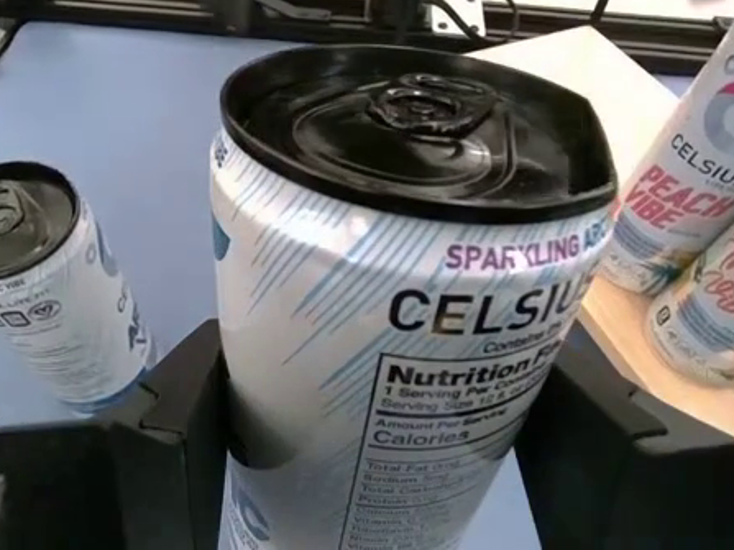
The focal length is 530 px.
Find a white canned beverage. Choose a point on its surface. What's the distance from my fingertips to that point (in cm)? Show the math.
Where the fingertips would meet: pixel (379, 348), depth ≈ 10.9 cm
White canned beverage: pixel (411, 166), depth ≈ 6.8 cm
Forward = object depth - fingertip depth = 6.8 - 10.9 = -4.1 cm
Right of the fingertips ≈ 0.0 cm
Down from the fingertips ≈ -3.0 cm
Straight-line distance = √(forward² + right² + down²) = √((-4.1)² + 0.0² + (-3.0)²) = 5.1 cm
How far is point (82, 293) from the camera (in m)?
0.197
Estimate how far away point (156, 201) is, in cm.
38.7
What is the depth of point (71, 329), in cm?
20.3
